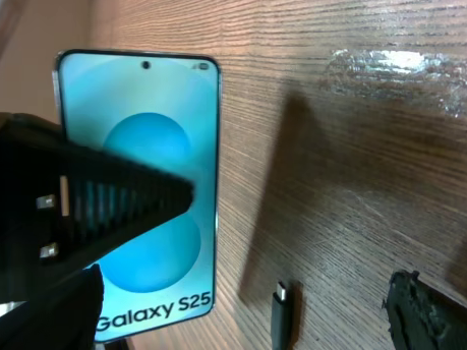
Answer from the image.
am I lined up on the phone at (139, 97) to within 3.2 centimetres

no

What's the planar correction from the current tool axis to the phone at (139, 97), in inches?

left by 1.7, up by 1.6

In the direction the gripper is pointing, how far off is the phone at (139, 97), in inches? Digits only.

2.5

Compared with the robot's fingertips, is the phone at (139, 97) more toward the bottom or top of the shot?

top

